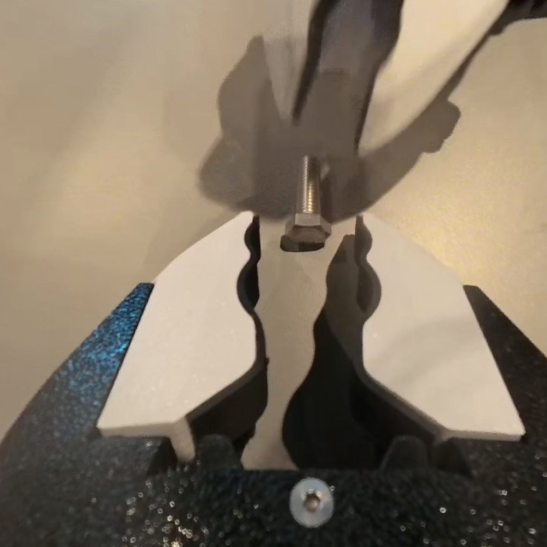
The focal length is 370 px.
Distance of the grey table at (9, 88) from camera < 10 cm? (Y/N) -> N.
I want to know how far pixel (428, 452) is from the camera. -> ~6.5 cm.
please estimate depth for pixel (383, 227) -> ~11.4 cm.
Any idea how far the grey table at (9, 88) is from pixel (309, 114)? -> ~14.8 cm.
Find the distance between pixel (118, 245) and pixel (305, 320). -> ~8.4 cm.
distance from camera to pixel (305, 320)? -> ~14.5 cm.
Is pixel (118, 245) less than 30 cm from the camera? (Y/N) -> Y.
